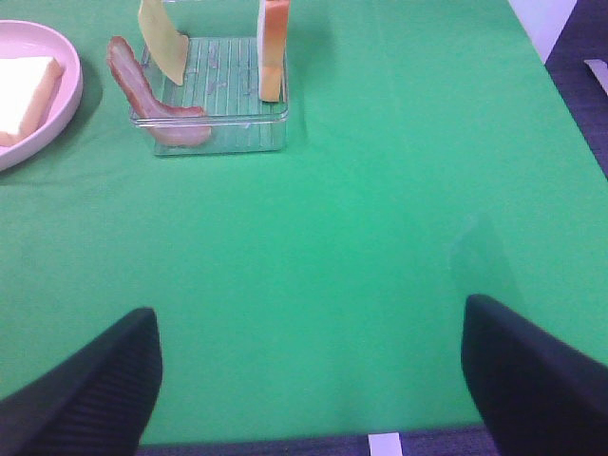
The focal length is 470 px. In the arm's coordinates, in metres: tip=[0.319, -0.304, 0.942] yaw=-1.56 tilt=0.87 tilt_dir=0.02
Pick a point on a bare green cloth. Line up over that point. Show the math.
Bare green cloth: at (313, 238)
Spot straight below the gripper: (299, 419)
Offset right in the image: about 0.012 m
Offset up in the image: about 0.136 m
Image right, in the arm's axes = (cos(yaw), sin(yaw)) = (cos(-1.56), sin(-1.56)) = (0.011, -1.000)
Image up, in the arm's axes = (-sin(yaw), cos(yaw)) = (1.000, 0.011)
Move = offset right * image right + offset up * image up = 0.012 * (0.011, -1.000) + 0.136 * (1.000, 0.011) = (0.136, -0.011) m
Target = tip + move = (0.319, -0.304) + (0.136, -0.011) = (0.455, -0.315) m
Length of the move = sqrt(0.136^2 + (-0.011)^2) = 0.136 m
Lined up already (within 0.02 m)? 0.136 >= 0.02, so no
